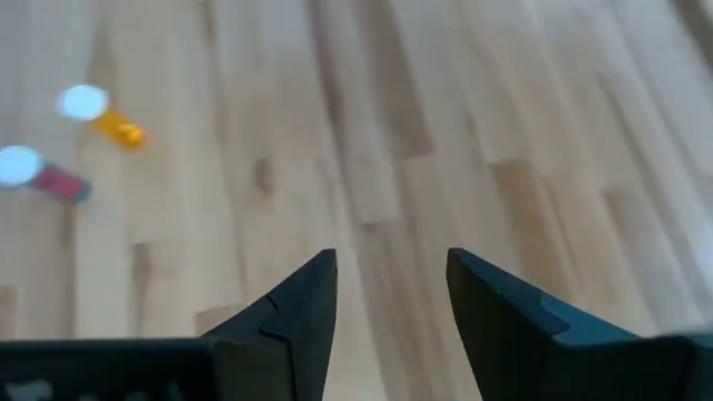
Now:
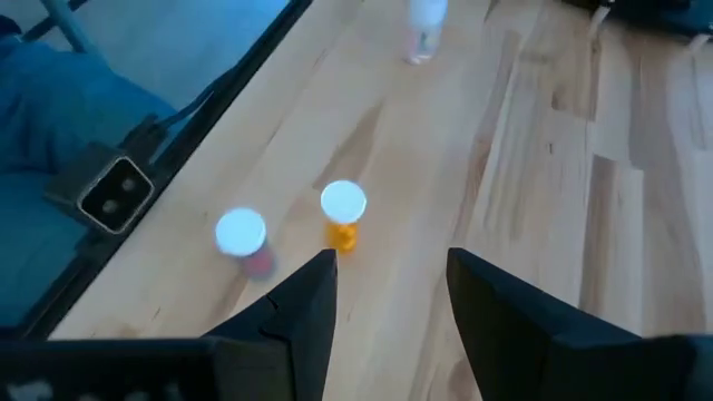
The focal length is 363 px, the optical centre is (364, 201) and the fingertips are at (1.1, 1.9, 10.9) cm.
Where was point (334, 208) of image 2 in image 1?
[79, 109]
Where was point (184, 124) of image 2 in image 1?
out of view
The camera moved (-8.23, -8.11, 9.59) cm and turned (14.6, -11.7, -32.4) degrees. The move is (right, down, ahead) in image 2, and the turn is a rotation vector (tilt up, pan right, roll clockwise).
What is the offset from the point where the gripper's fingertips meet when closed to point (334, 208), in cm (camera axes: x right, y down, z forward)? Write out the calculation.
In image 1: (79, 109)
Lens distortion: small
Corrected for the turn = (79, 109) rotated by (-14.6, 11.7, 32.4) degrees = (246, 108)
Shift in y = 108 - 208 = -100 px
Pixels from centre = 108 - 201 = -93 px
Depth = (focal length * move down - pixels from centre * move ahead) / shift = (363 * (-8.11) - (-93) * 9.59) / (-100) = (-2943.93 - (-891.87)) / (-100) = -2052.06 / (-100) = 20.5 cm
Right of the camera = (x - centre x) * depth / focal length = (334 - 364) * 20.5 / 363 = -1.7 cm
Down from the camera = (y - centre y) * depth / focal length = (208 - 201) * 20.5 / 363 = 0.4 cm
Offset = (right, down, depth) - fingertips = (-1.7, 0.4, 20.5) - (1.1, 1.9, 10.9) = (-2.8, -1.5, 9.6) cm
Between the fingers? no
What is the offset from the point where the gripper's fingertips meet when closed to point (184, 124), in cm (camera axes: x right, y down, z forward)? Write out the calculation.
In image 1: out of view, so can't triangulate
Depth by eye: about 29.6 cm
Right of the camera: about -14.8 cm
Down from the camera: about -6.4 cm
Offset = (right, down, depth) - fingertips = (-14.8, -6.4, 29.6) - (1.1, 1.9, 10.9) = (-15.9, -8.3, 18.7) cm
Between the fingers? no
